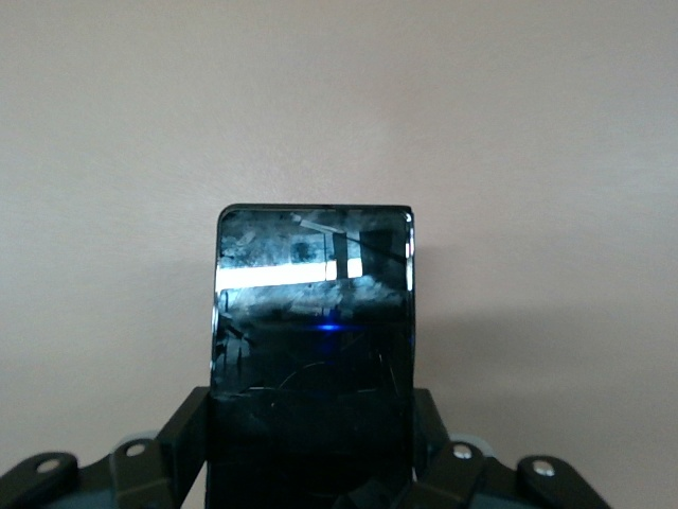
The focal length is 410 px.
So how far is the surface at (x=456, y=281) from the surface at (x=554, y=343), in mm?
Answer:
Roughly 67 mm.
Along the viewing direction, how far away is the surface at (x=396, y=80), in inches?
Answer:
Its depth is about 9.4 in.
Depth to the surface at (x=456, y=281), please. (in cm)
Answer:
23.6 cm or so.
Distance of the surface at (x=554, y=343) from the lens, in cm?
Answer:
That's 23.5 cm.
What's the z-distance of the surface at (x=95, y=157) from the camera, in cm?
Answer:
23.9 cm, roughly.
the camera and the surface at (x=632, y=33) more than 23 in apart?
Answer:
No.
